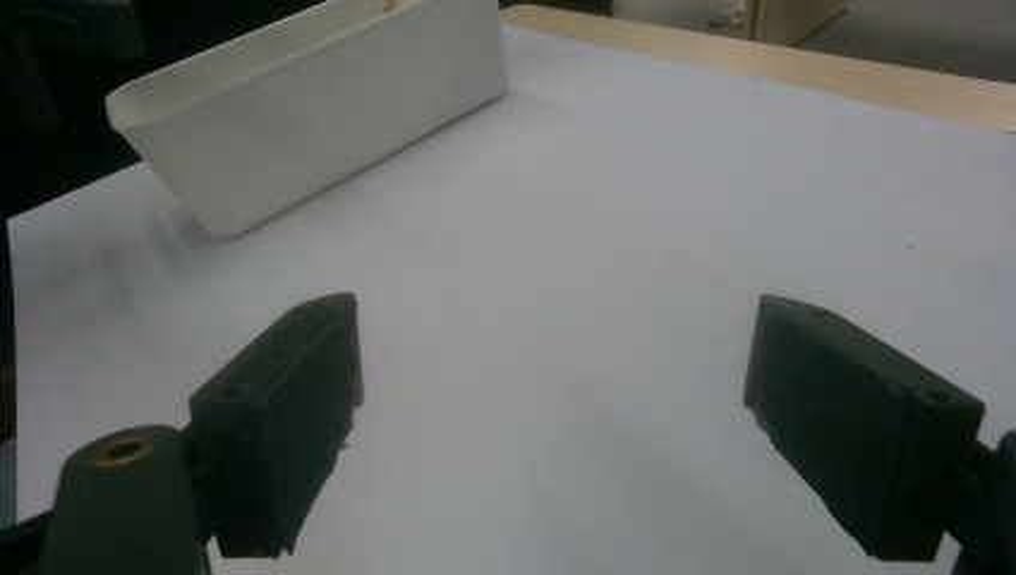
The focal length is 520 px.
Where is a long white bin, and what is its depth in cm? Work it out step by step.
Pixel: (276, 113)
Edges: (154, 170), (499, 26)
Size in the image = sqrt((499 - 154)^2 + (170 - 26)^2) = 374 px
Physical size: about 26.0 cm
Distance from the camera = focal length * physical size / size in the image = 520 * 26.0 / 374 = 36.1 cm
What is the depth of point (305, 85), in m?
0.34
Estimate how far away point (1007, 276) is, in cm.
21.9
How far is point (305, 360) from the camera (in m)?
0.07
